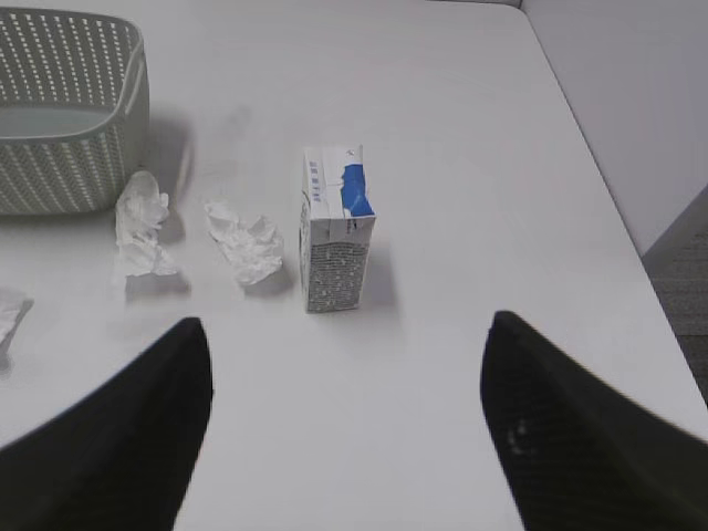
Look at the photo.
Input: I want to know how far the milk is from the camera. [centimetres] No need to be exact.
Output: ~32 cm
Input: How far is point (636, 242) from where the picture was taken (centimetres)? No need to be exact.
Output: ~46 cm
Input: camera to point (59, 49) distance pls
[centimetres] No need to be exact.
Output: ~45 cm
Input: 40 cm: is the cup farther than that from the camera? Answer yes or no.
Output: The camera can't see the cup from here.
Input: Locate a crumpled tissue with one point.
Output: (246, 242)
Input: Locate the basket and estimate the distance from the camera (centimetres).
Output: (66, 145), 36 cm
